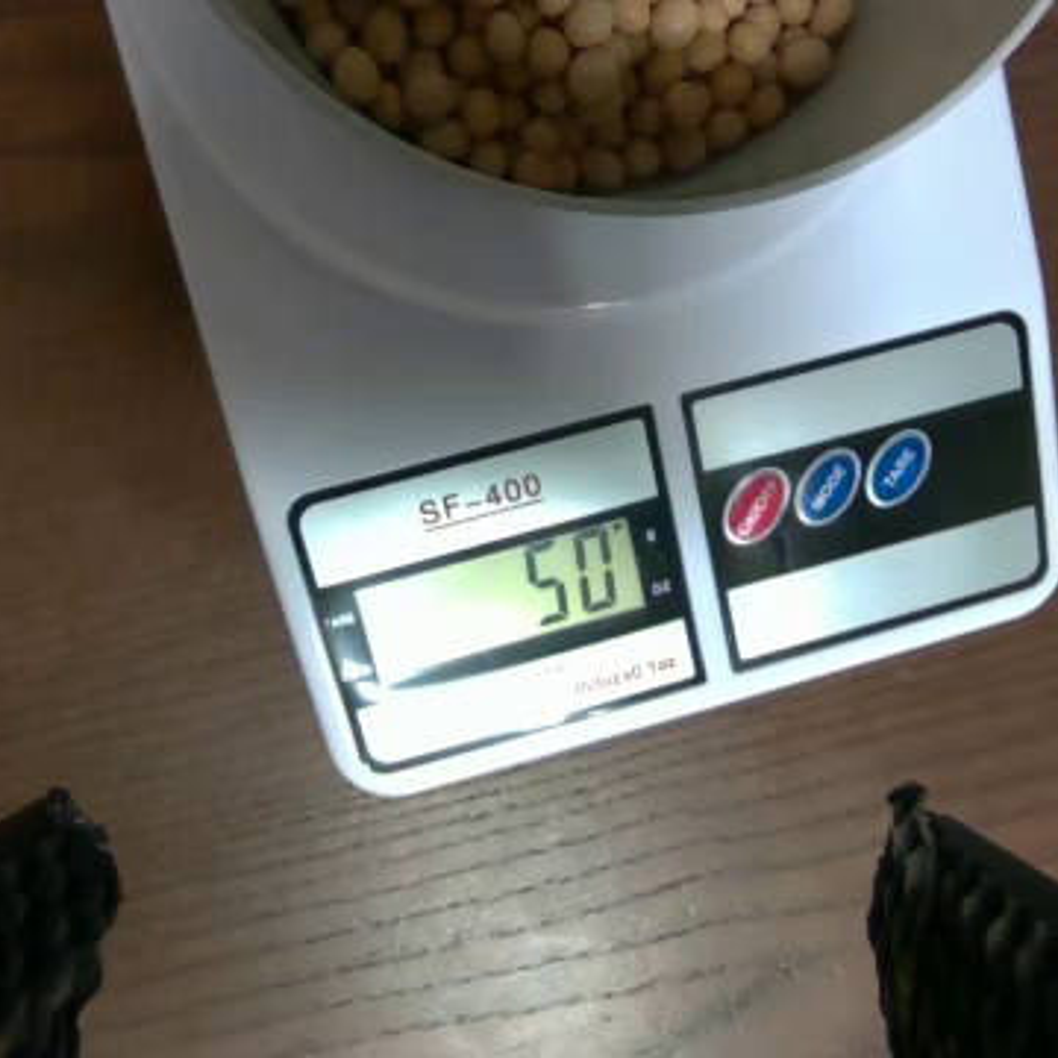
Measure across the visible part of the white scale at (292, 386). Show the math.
Actual size ~ 15.5 cm
Edges: (222, 399), (1053, 367)
Size in pixels = sqrt((1053 - 222)**2 + (399 - 367)**2) = 832 px
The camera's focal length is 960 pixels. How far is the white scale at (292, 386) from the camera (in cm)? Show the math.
Distance from the camera = focal length * actual size / size in pixels = 960 * 15.5 / 832 = 17.9 cm
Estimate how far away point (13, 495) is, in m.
0.18
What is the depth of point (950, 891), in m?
0.09
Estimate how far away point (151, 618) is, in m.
0.19
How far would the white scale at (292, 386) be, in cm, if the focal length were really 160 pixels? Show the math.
Distance from the camera = focal length * actual size / size in pixels = 160 * 15.5 / 832 = 3.0 cm
